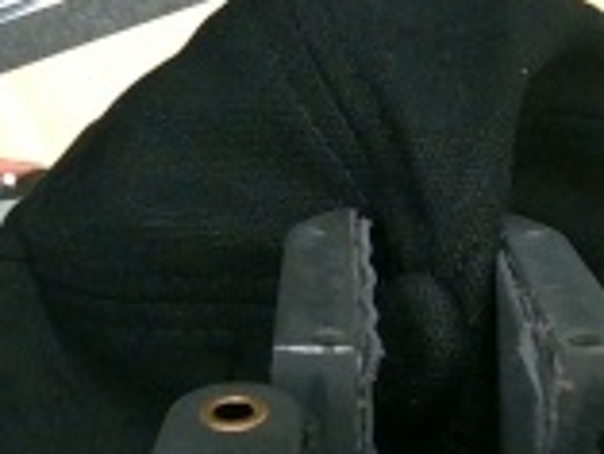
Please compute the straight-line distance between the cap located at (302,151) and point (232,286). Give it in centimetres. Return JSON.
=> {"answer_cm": 2.4}
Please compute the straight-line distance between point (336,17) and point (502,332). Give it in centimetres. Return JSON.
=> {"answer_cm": 6.7}
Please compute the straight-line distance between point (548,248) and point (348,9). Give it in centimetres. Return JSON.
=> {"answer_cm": 6.2}
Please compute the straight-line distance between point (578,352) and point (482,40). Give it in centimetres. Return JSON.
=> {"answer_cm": 7.8}
